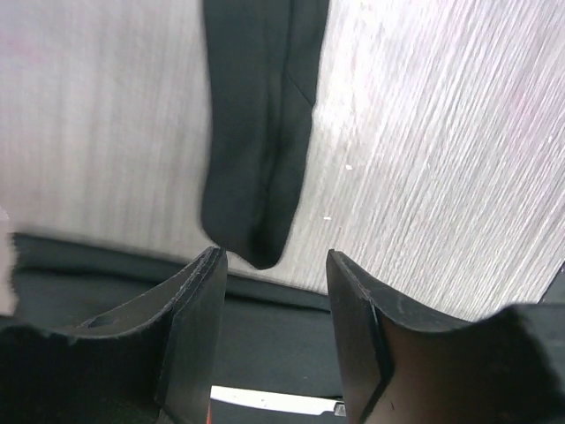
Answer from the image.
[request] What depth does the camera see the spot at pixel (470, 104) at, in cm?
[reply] ~20.2 cm
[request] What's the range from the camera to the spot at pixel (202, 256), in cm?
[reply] ~13.2 cm
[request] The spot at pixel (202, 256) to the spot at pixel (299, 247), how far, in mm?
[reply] ~105 mm
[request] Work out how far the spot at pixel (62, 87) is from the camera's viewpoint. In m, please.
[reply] ~0.186 m
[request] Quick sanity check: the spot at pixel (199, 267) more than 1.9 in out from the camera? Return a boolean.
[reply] True
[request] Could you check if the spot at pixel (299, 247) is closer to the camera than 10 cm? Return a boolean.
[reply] False
